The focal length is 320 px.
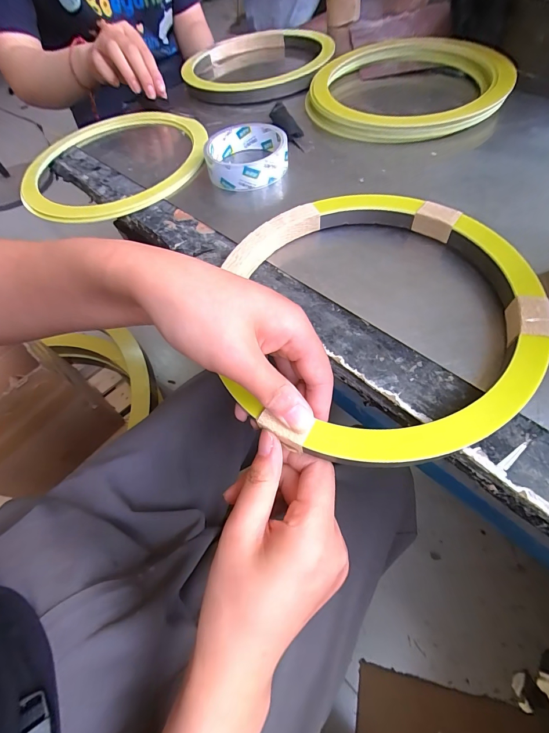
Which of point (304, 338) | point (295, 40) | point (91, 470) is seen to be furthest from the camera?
point (295, 40)

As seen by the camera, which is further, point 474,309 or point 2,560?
point 2,560

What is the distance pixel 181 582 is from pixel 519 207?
464 mm

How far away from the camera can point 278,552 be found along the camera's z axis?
16.4 cm

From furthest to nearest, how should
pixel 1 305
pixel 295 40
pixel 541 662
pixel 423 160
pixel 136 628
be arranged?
pixel 541 662 > pixel 295 40 > pixel 423 160 > pixel 136 628 > pixel 1 305

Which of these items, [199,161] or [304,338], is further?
[199,161]

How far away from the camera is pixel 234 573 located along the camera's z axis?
0.551ft

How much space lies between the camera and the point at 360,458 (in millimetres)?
176

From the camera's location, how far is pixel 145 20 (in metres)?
0.607

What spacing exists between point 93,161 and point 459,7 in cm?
50.4

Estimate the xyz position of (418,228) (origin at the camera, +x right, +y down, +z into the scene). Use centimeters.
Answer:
(12.1, -11.6, 27.3)

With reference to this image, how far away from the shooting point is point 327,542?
0.165m

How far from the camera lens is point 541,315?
8.00 inches

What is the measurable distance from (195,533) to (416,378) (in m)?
0.303

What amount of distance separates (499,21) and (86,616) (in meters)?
0.749

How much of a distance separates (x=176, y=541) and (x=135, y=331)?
0.833 m

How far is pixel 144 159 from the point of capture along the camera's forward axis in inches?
15.67

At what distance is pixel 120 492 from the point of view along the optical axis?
1.216 ft

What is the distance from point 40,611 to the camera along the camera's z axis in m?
0.247

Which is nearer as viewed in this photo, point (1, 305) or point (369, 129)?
point (1, 305)

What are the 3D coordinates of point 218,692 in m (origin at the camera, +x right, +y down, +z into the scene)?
(-0.028, 0.160, 0.160)

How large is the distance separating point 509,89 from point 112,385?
107.5cm

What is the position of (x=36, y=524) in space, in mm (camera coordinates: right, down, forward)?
(-227, 150, 309)
